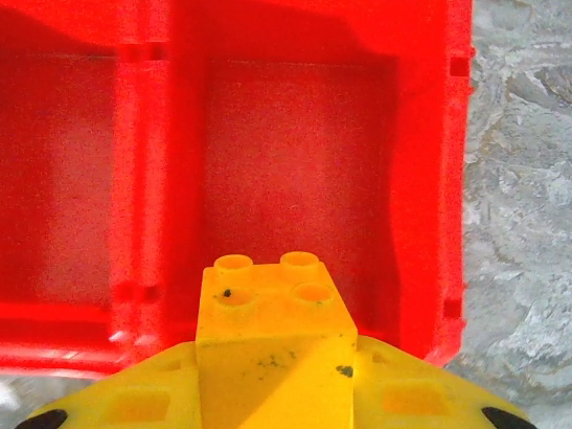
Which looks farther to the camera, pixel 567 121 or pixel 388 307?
pixel 567 121

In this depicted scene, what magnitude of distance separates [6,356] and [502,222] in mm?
264

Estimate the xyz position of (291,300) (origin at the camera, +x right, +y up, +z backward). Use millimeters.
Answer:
(1, -18, -85)

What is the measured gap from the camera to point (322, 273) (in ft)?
0.316

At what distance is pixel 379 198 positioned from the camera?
220 mm

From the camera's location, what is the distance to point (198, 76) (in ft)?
0.649

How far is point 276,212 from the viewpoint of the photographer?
22.6 cm

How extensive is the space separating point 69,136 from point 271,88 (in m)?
0.115

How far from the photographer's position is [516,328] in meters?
0.235

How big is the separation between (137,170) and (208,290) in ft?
0.254

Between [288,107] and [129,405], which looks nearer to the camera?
[129,405]

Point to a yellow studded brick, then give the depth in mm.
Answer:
[269,309], 83 mm

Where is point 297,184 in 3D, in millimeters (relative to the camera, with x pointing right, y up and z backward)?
(6, 17, -226)

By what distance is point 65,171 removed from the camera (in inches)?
8.72

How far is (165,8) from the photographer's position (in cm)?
14.5

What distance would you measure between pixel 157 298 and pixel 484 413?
0.378 feet

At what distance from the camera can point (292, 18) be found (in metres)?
0.166

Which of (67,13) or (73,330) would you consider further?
(73,330)
